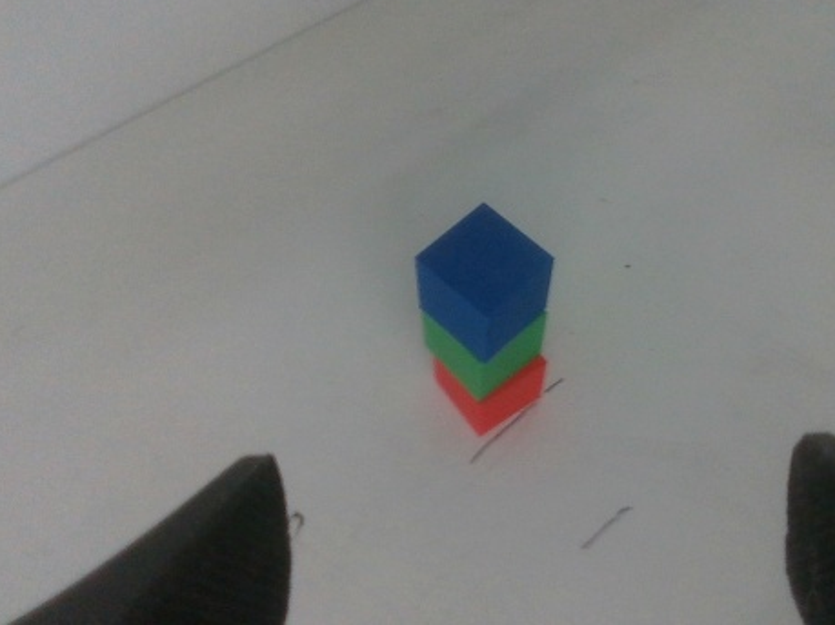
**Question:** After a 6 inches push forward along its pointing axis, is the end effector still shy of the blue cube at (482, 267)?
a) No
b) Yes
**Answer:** b

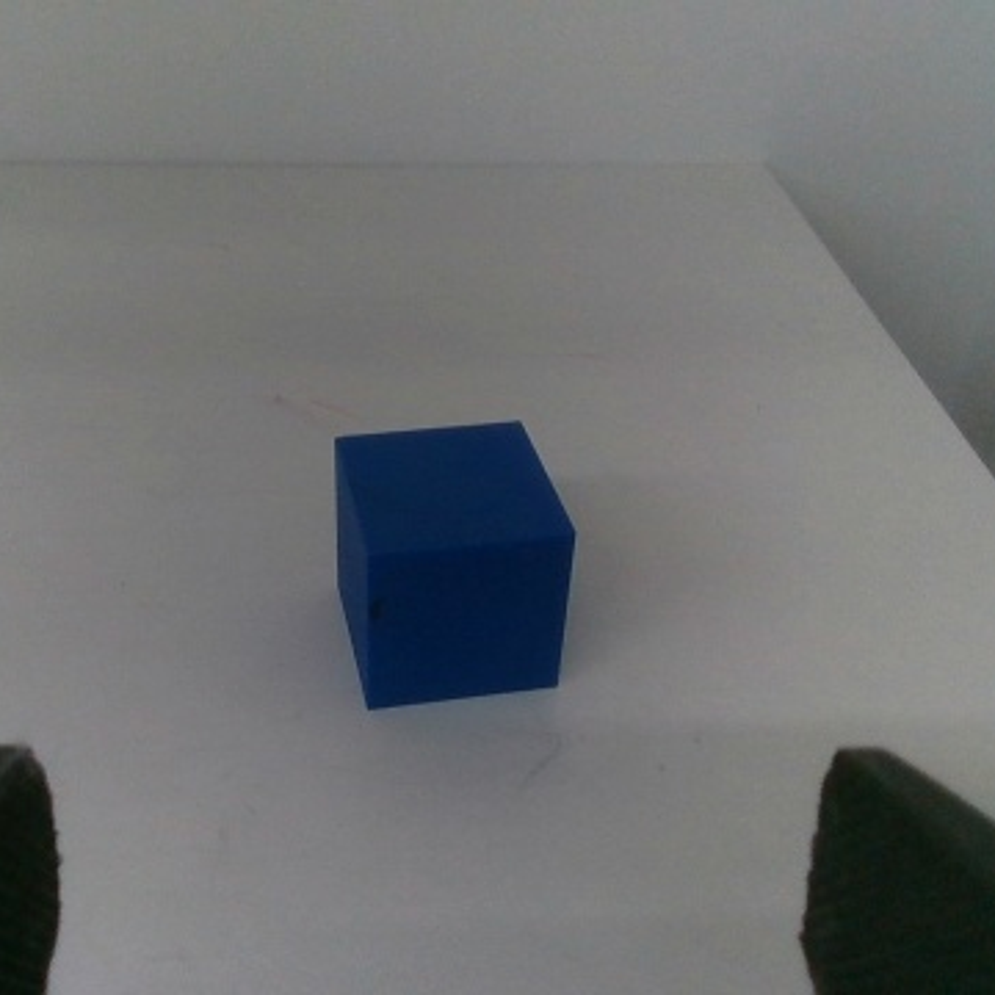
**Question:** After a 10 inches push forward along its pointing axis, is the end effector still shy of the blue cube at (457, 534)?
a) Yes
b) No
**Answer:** b

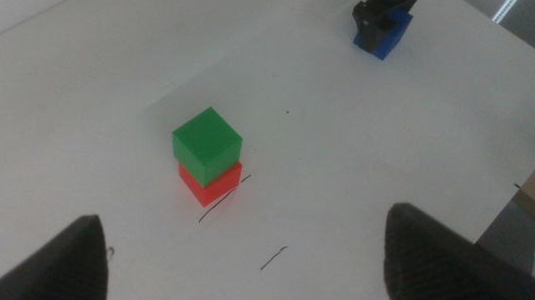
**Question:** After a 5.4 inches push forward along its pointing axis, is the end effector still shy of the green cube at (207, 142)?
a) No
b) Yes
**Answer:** b

